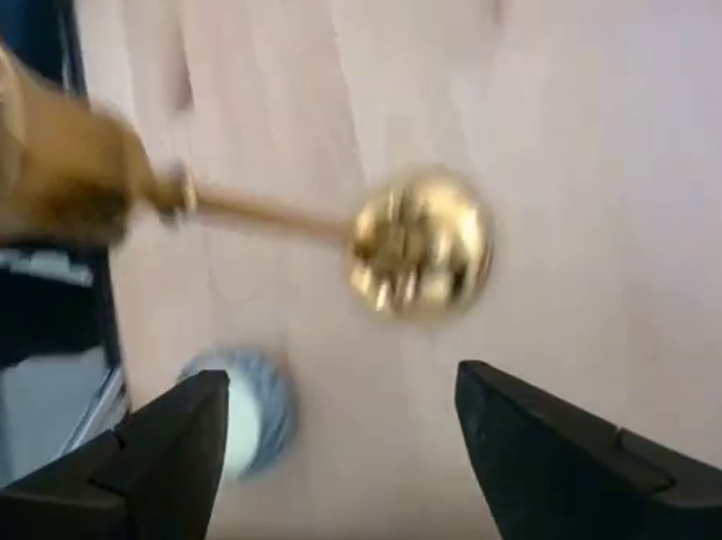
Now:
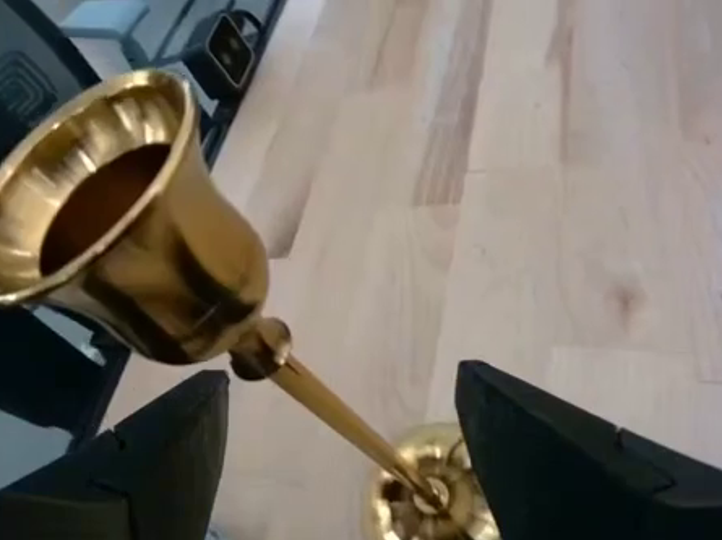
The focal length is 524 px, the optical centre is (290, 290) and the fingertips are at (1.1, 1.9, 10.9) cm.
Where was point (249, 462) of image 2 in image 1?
[248, 293]
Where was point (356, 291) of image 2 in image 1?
[265, 109]
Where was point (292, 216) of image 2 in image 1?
[178, 58]
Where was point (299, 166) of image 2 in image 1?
[159, 9]
